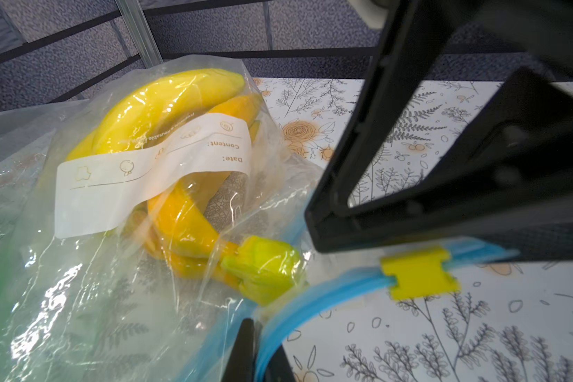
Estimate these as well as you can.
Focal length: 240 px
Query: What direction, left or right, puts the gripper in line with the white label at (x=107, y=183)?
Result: For the white label, it's left.
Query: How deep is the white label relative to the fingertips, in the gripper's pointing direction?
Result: The white label is 7.0 centimeters ahead.
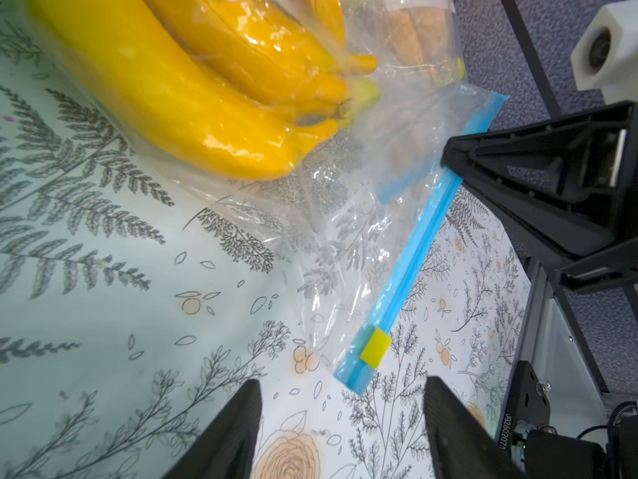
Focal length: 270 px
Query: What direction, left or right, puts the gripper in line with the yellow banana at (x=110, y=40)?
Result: For the yellow banana at (x=110, y=40), it's left.
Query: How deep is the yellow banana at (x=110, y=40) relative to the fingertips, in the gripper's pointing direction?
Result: The yellow banana at (x=110, y=40) is 4.5 centimeters ahead.
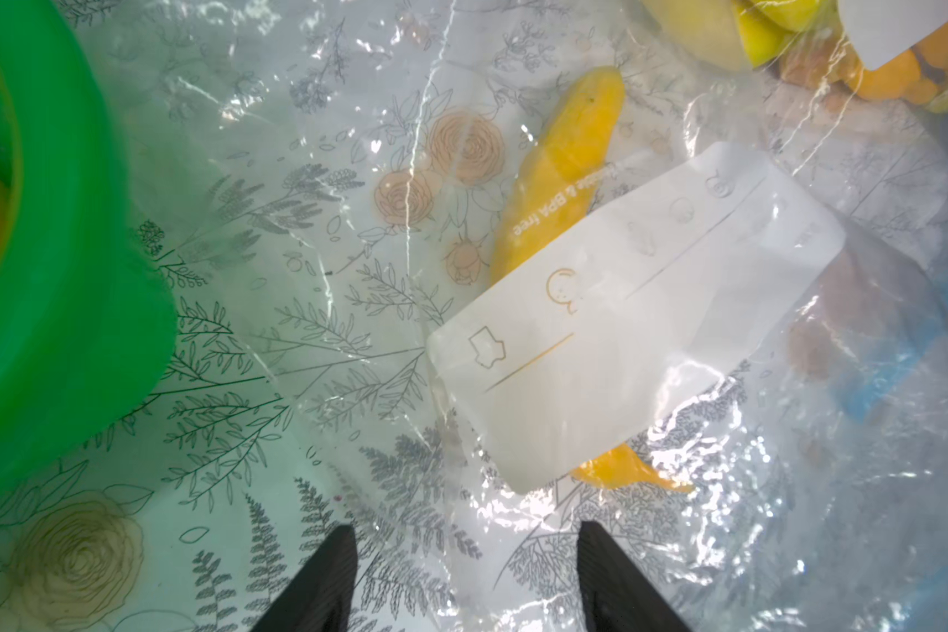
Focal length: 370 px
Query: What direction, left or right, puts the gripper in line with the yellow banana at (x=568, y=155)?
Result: For the yellow banana at (x=568, y=155), it's right.
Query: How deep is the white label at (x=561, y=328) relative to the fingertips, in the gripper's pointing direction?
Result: The white label at (x=561, y=328) is 3.5 centimeters ahead.
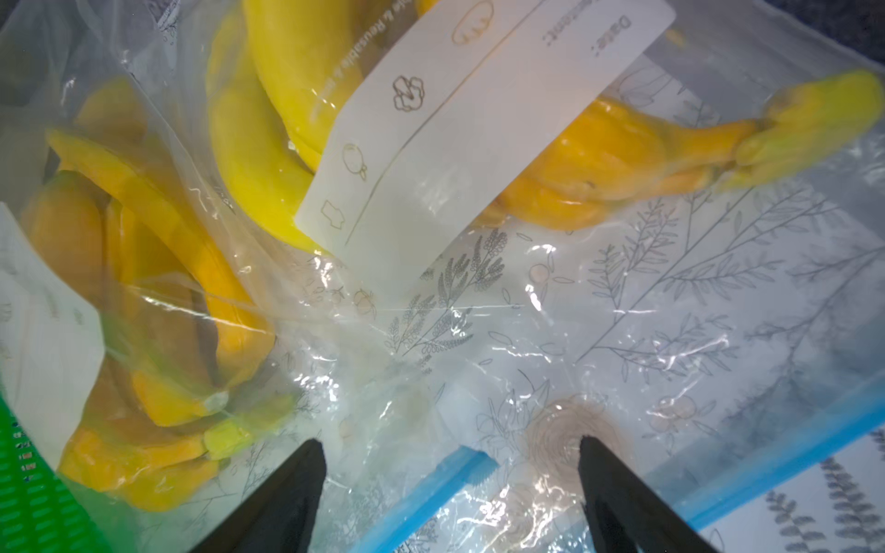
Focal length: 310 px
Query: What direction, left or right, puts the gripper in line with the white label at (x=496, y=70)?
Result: For the white label at (x=496, y=70), it's right.
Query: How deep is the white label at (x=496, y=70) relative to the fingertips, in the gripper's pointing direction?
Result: The white label at (x=496, y=70) is 5.4 centimeters ahead.
